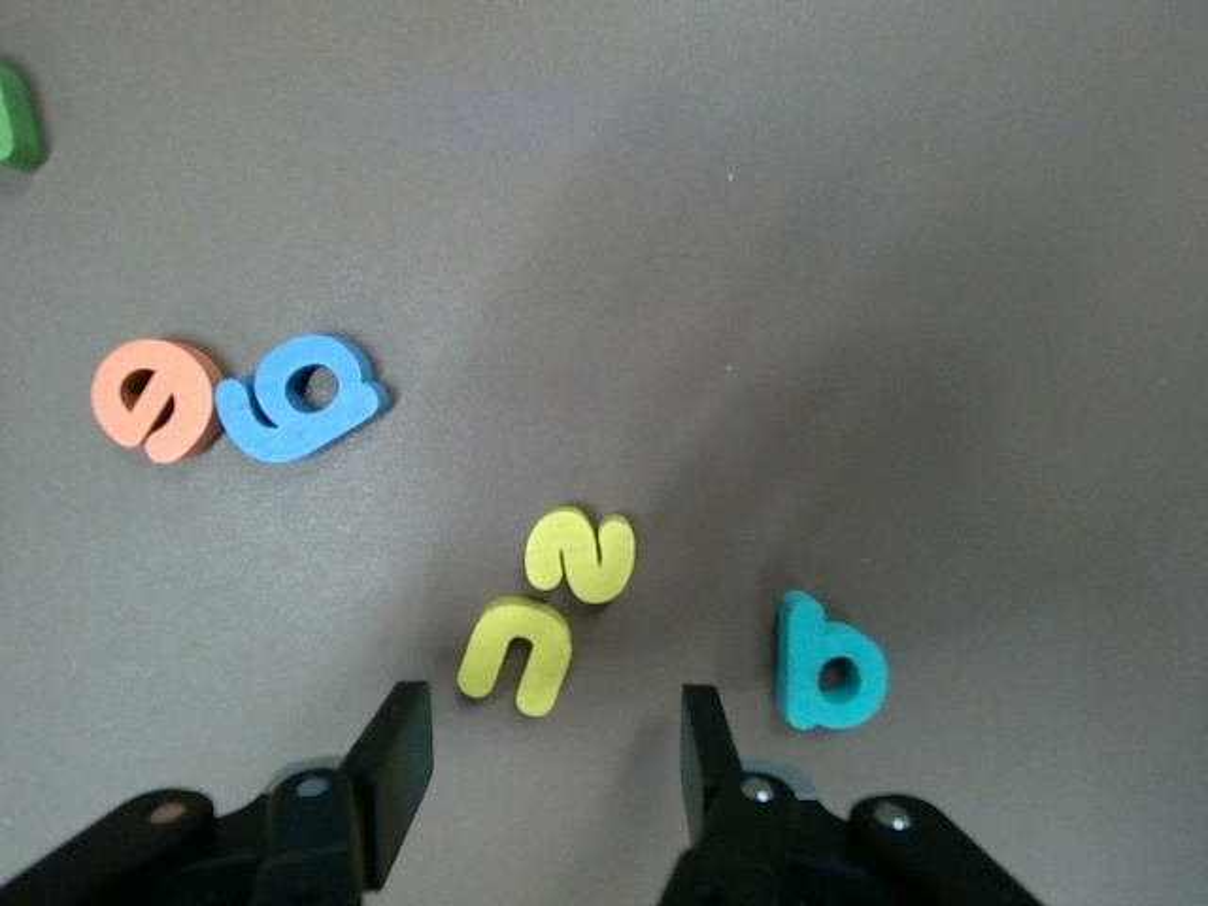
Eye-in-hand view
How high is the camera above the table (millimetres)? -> 173 mm.
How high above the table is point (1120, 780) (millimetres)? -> 0 mm.
